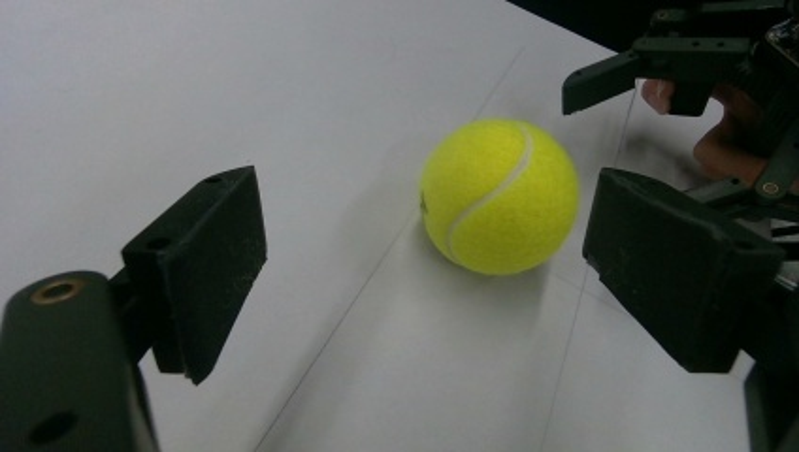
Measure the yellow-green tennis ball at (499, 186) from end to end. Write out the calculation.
Physical size ~ 6.2 cm
Edge pixels: (499, 119), (499, 274)
Apparent size = 274 - 119 = 155 px
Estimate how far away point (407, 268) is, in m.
0.188
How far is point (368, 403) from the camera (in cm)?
15.2
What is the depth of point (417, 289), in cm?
18.4
